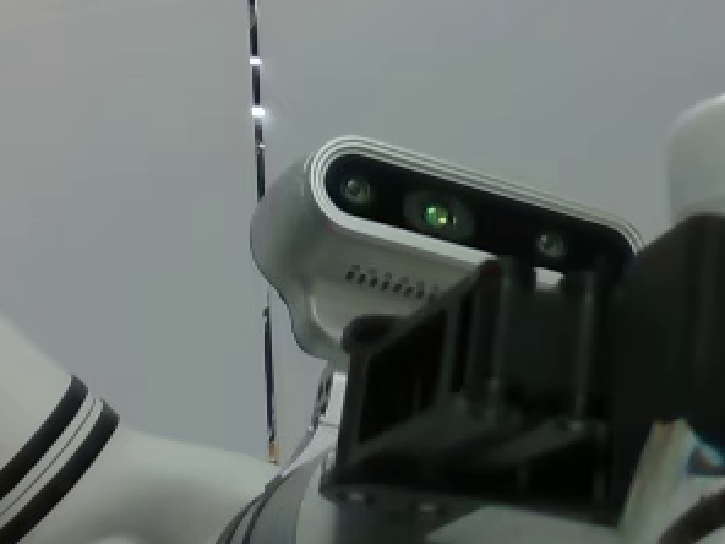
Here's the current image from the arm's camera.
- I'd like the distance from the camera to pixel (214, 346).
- 81.5 cm, roughly.
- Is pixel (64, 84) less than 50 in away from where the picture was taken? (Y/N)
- Y.
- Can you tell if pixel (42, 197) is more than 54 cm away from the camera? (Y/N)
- Y.
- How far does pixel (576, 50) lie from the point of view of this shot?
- Roughly 85.3 cm.
